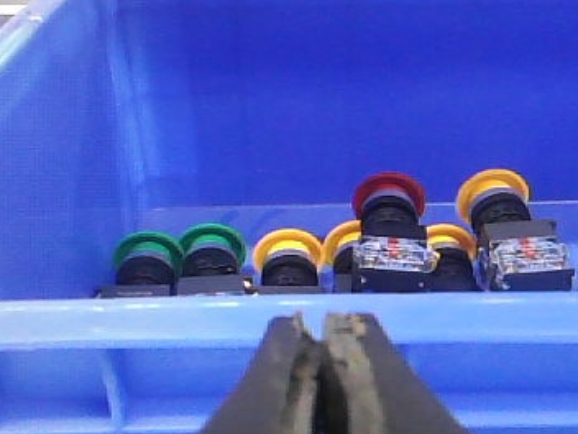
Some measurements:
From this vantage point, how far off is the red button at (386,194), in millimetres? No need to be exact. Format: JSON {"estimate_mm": 414}
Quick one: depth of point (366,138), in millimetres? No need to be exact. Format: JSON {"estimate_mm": 484}
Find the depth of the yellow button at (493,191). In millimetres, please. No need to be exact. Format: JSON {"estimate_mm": 412}
